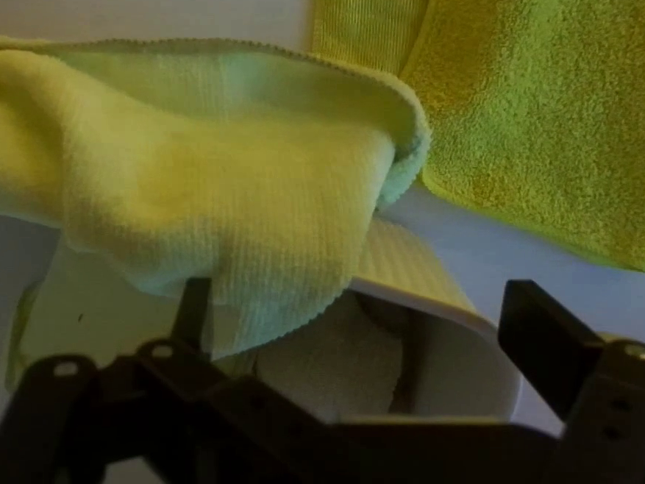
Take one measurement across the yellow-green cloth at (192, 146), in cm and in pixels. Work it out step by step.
Real size: about 14.9 cm
Edges: (6, 38), (362, 246)
Apparent size = sqrt((362 - 6)^2 + (246 - 38)^2) = 412 px
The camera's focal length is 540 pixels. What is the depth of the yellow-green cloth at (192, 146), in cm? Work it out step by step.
Depth = focal length * real size / apparent size = 540 * 14.9 / 412 = 19.5 cm
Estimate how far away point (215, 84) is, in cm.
20.5
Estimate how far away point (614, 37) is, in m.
0.267
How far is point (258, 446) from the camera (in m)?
0.081
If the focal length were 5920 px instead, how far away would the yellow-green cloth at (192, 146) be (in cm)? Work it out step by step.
Depth = focal length * real size / apparent size = 5920 * 14.9 / 412 = 214.1 cm
